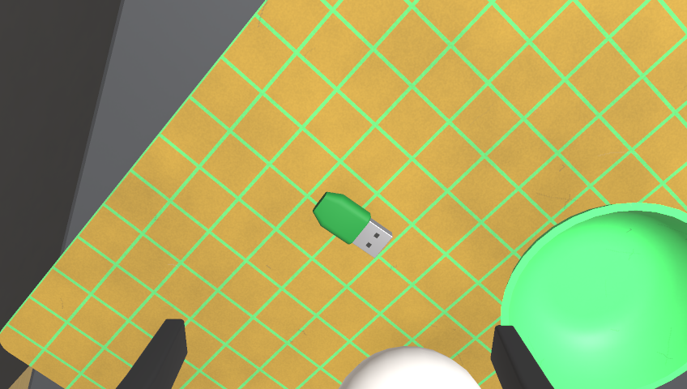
Comparing distances from the fingertips to the plug and to the bowl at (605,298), the shorter one belongs to the plug.
Before approaching the point at (204,353), the arm must first move 2 inches left and 3 inches down.
Seen from the camera, the point at (204,353) lies at a depth of 9 inches.
The point at (194,155) is located 4 inches from the end effector's fingertips.
For the fingertips to be even with the point at (262,201), the arm must advance 3 inches.
